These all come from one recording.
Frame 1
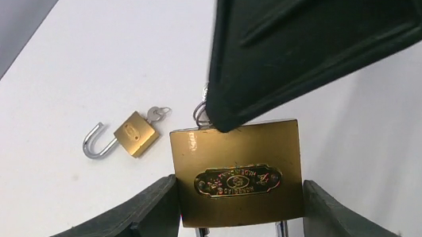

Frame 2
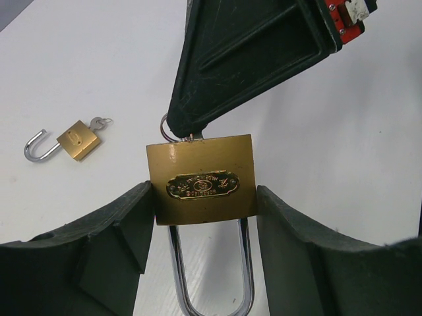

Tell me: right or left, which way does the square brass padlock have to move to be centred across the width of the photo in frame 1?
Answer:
right
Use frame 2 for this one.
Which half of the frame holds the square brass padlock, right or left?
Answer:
left
